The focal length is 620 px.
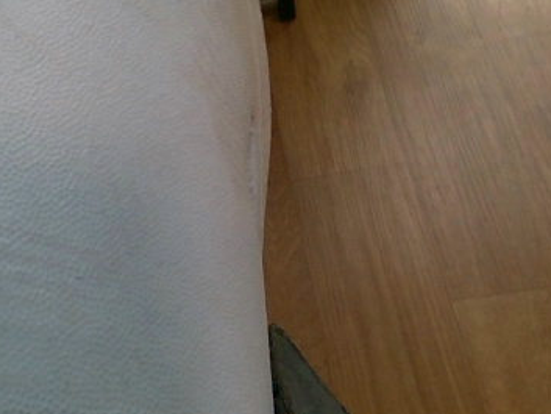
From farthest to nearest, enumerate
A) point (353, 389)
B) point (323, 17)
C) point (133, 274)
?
point (323, 17) > point (353, 389) > point (133, 274)

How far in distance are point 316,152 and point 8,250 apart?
57.1cm

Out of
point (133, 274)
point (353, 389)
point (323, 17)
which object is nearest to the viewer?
point (133, 274)

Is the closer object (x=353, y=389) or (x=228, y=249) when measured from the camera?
(x=228, y=249)

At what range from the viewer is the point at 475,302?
0.55 meters

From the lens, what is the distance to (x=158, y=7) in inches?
3.16

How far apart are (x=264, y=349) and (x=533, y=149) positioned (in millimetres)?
588

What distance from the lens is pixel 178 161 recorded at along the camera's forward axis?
0.241ft

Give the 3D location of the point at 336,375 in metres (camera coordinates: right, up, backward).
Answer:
(0.049, -0.139, -0.522)

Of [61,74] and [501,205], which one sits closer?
[61,74]

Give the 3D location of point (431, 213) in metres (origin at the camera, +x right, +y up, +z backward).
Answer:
(0.140, -0.006, -0.587)

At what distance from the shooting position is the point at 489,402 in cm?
51.2

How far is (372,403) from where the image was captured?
0.51 m

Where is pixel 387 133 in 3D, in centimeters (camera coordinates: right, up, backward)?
(10.8, 7.2, -62.9)

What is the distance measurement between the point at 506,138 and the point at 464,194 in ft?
0.25

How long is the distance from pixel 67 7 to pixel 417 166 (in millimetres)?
563

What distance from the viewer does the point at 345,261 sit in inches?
22.42

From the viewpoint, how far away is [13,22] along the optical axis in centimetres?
6.5

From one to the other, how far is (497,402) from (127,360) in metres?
0.51

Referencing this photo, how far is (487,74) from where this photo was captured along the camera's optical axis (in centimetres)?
65.6

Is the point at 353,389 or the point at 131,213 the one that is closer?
the point at 131,213

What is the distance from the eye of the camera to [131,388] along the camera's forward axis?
6.2cm
